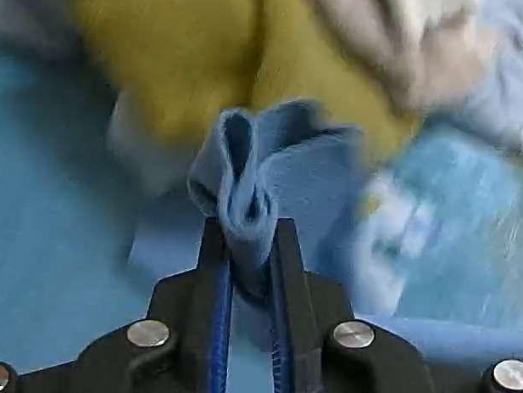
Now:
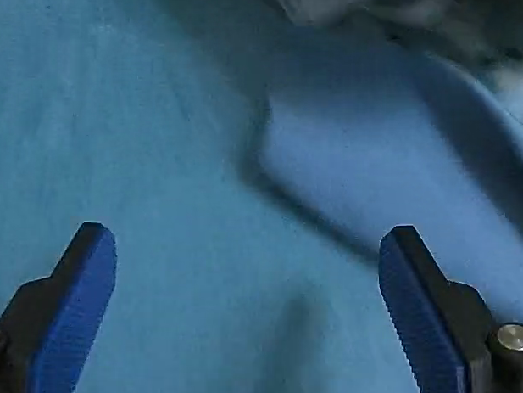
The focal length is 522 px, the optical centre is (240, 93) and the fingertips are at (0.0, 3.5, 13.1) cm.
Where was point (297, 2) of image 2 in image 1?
[146, 186]
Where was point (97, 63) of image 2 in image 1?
[37, 217]
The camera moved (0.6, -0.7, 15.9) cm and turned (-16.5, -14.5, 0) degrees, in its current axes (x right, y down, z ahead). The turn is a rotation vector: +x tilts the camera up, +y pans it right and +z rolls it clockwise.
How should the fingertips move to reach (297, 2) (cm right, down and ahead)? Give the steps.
In image 1: (146, 186)
Lens distortion: too large to triangulate
Depth by eye ≈ 18.1 cm
Right of the camera = (x − centre x) × depth / focal length = (297 − 240) × 18.1 / 522 = 2.0 cm
Down from the camera = (y − centre y) × depth / focal length = (2 − 93) × 18.1 / 522 = -3.2 cm
From the fingertips = (right, down, depth) − fingertips = (2.0, -3.2, 18.1) − (0.0, 3.5, 13.1) = (2.0, -6.7, 5.0) cm
Would closing now pinch that exact spot? no
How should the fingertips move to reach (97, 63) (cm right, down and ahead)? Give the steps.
In image 1: (37, 217)
Lens distortion: too large to triangulate
Depth by eye ≈ 17.4 cm
Right of the camera = (x − centre x) × depth / focal length = (97 − 240) × 17.4 / 522 = -4.8 cm
Down from the camera = (y − centre y) × depth / focal length = (63 − 93) × 17.4 / 522 = -1.0 cm
From the fingertips = (right, down, depth) − fingertips = (-4.8, -1.0, 17.4) − (0.0, 3.5, 13.1) = (-4.8, -4.5, 4.3) cm
Would closing now pinch that exact spot? no
